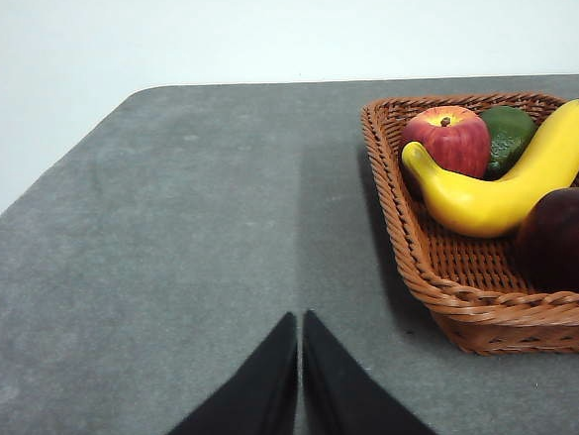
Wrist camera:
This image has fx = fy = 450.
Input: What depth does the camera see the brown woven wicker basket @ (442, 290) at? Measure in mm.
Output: 209
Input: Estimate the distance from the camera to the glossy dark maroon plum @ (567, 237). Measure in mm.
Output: 241
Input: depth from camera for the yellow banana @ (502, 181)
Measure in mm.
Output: 311
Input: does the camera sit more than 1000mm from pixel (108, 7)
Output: no
